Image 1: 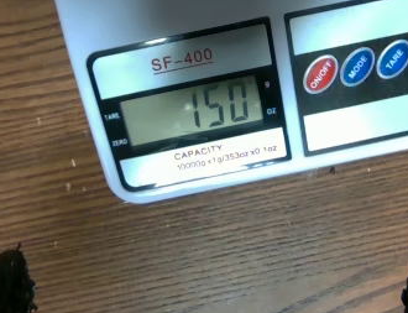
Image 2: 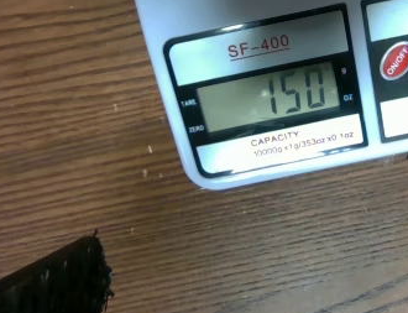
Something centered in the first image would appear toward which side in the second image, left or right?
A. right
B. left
A
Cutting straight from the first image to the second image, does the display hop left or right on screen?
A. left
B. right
B
